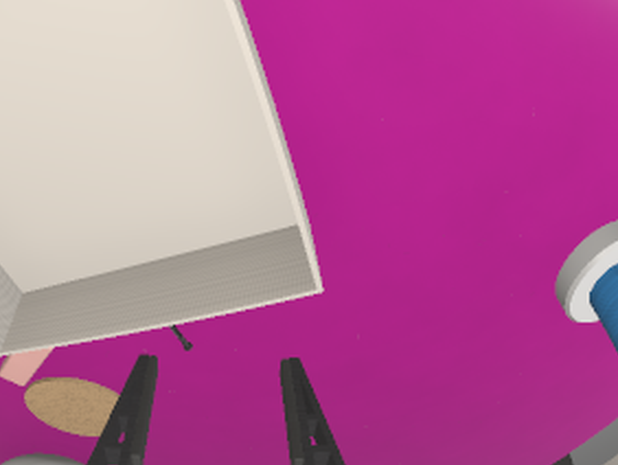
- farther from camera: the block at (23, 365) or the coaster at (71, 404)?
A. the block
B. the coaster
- B
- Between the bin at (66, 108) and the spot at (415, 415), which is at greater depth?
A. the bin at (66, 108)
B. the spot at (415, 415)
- B
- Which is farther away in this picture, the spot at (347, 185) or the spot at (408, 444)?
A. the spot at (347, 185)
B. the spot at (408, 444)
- B
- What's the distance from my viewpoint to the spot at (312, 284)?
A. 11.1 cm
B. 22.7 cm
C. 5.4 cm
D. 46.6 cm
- B
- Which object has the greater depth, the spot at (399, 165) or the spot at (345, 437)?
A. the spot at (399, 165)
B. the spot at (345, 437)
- B
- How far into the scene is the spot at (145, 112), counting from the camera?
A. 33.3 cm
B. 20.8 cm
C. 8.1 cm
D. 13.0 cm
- B
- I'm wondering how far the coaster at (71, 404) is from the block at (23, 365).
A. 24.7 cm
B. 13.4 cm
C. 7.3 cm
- C
